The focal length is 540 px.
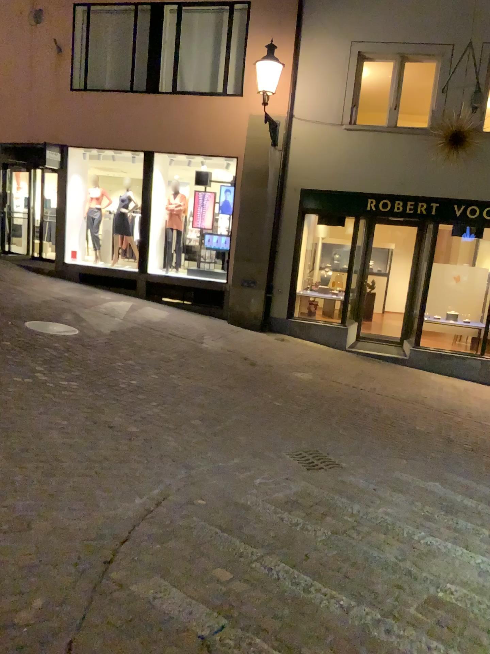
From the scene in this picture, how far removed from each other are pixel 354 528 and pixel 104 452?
1.80m

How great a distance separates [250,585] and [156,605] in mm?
484

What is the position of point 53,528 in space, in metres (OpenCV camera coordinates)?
(-0.95, 1.04, 2.72)

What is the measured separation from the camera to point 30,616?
2059 mm

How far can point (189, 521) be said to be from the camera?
309 centimetres

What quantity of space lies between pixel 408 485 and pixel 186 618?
2.89 m

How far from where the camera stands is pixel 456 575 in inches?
118

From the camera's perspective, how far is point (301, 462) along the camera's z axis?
15.2 ft

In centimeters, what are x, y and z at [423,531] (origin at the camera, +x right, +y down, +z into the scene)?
(118, 139, 358)

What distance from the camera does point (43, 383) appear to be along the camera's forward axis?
4.97 m

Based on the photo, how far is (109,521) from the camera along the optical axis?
2.92 metres

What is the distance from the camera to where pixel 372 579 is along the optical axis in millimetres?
2764

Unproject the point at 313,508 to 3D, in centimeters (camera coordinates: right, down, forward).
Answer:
(47, 126, 365)

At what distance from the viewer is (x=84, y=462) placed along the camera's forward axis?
3.64 metres

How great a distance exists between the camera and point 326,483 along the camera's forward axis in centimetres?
423
